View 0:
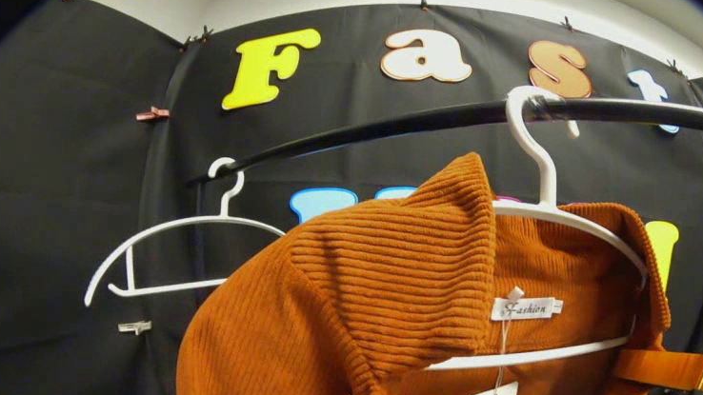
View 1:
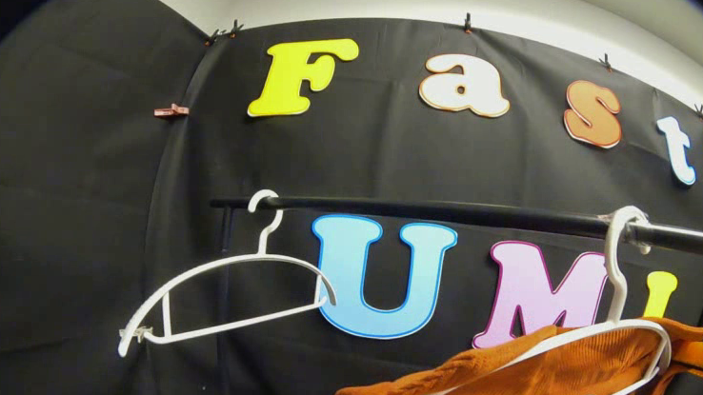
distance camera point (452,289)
about 63.7 centimetres

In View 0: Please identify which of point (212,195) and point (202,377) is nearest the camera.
point (202,377)

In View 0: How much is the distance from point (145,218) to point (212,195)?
about 25.3 centimetres

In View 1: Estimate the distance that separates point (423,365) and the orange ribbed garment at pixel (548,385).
about 56.9 centimetres

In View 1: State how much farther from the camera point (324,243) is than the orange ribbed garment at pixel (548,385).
about 56.1 centimetres

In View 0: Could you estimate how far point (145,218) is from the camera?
about 77.6 centimetres

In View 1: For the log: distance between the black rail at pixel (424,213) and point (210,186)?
about 72.1 centimetres

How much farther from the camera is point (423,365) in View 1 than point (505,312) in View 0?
44.1 centimetres

